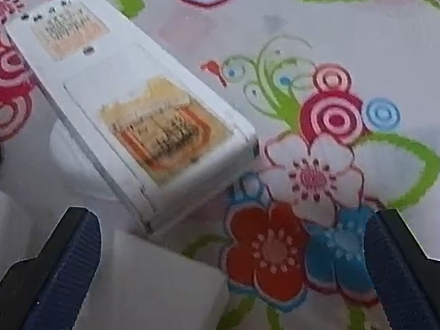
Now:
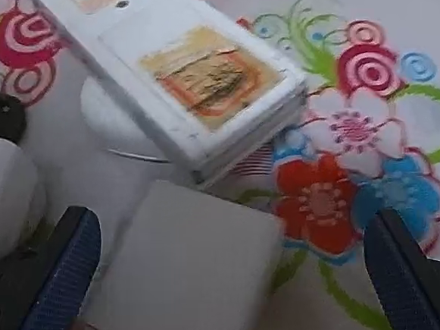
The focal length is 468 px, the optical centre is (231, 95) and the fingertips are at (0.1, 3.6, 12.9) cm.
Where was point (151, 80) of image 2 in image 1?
[108, 132]
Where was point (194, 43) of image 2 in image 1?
[152, 95]
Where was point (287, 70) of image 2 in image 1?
[237, 127]
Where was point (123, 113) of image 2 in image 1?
[85, 158]
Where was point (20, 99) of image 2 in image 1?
out of view
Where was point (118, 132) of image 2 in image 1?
[83, 174]
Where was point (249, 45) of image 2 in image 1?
[204, 98]
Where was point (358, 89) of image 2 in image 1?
[320, 136]
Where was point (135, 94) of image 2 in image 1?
[92, 145]
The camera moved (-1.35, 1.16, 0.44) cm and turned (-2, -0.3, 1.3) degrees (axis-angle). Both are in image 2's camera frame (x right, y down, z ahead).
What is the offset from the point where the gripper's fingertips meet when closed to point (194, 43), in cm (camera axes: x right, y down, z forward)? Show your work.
Match in image 1: (152, 95)
Lens distortion: small
Corrected for the turn = (152, 95) rotated by (2, 0.3, -1.3) degrees = (154, 80)
Parallax in x = 154 - 194 = -40 px
Pixels from centre = 154 - 231 = -77 px
Depth = (focal length × move right - pixels from centre × move ahead) / parallax = (468 × (-1.35) - (-77) × 0.44) / (-40) = (-631.8 - (-33.88)) / (-40) = -597.92 / (-40) = 14.9 cm
Right of the camera = (x - centre x) × depth / focal length = (194 - 231) × 14.9 / 468 = -1.2 cm
Down from the camera = (y - centre y) × depth / focal length = (43 - 95) × 14.9 / 468 = -1.7 cm
Offset = (right, down, depth) - fingertips = (-1.2, -1.7, 14.9) - (0.1, 3.6, 12.9) = (-1.3, -5.3, 2.0) cm
Would the fingertips close on that exact spot? no
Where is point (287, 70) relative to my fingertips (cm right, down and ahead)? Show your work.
Match in image 1: (237, 127)
Lens distortion: small
Corrected for the turn = (237, 127) rotated by (2, 0.3, -1.3) degrees = (240, 110)
Parallax in x = 240 - 287 = -47 px
Pixels from centre = 240 - 231 = 9 px
Depth = (focal length × move right - pixels from centre × move ahead) / parallax = (468 × (-1.35) - 9 × 0.44) / (-47) = (-631.8 - 3.96) / (-47) = -635.76 / (-47) = 13.5 cm
Right of the camera = (x - centre x) × depth / focal length = (287 - 231) × 13.5 / 468 = 1.6 cm
Down from the camera = (y - centre y) × depth / focal length = (70 - 95) × 13.5 / 468 = -0.7 cm
Offset = (right, down, depth) - fingertips = (1.6, -0.7, 13.5) - (0.1, 3.6, 12.9) = (1.5, -4.3, 0.6) cm
Would the fingertips close on that exact spot? no
